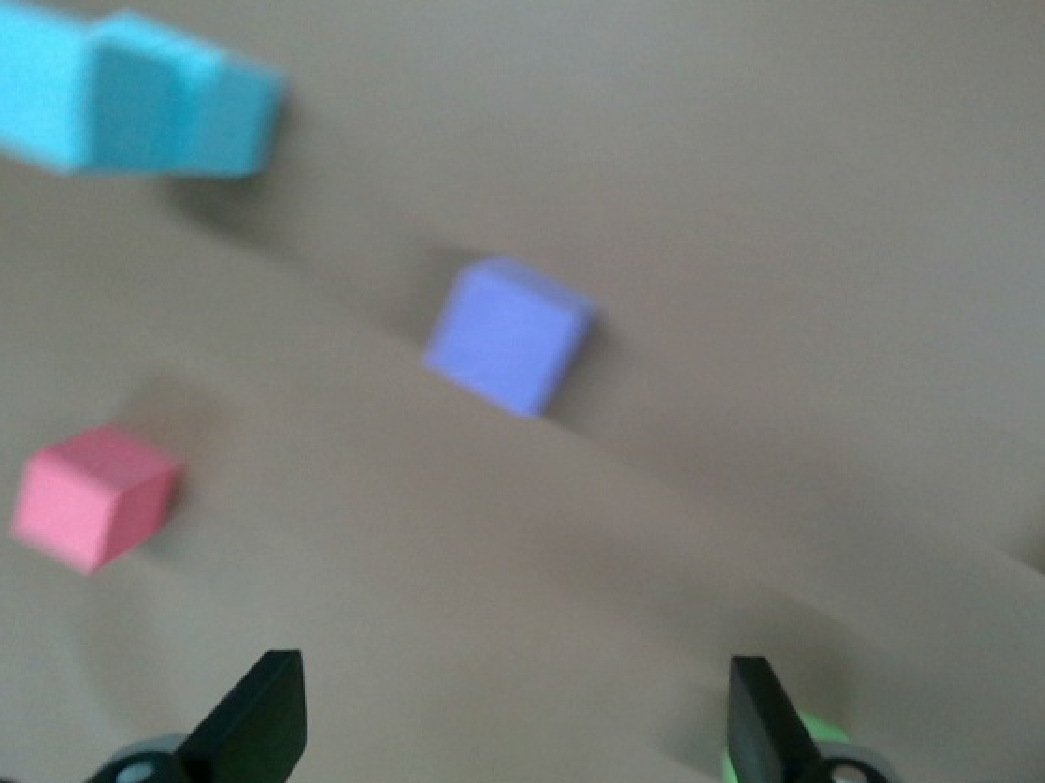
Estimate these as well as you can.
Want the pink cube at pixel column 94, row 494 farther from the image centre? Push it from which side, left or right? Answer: Right.
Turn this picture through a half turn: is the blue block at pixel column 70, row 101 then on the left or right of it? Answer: Right.
